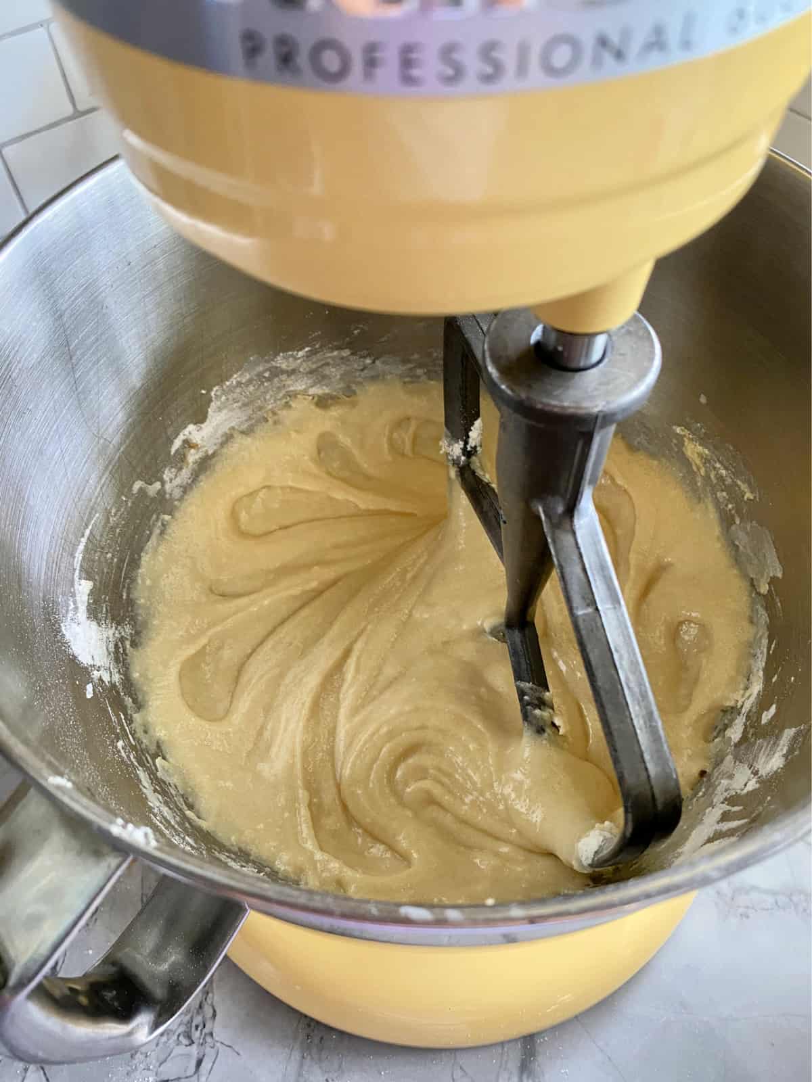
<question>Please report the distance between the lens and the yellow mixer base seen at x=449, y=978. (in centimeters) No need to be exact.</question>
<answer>about 42 centimetres</answer>
